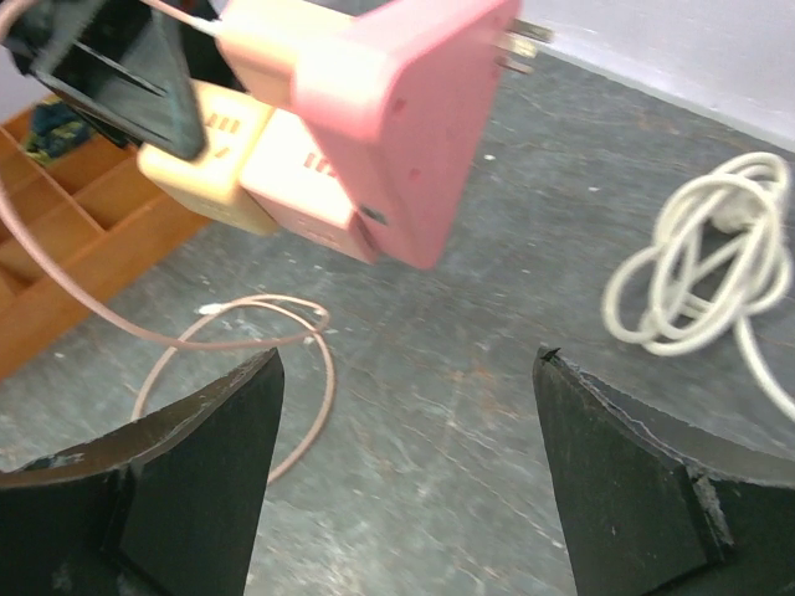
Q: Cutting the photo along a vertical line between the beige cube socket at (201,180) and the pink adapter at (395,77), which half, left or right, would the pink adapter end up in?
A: right
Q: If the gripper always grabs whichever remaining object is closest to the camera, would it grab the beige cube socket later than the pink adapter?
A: yes
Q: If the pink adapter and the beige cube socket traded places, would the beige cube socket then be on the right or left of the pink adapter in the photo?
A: right
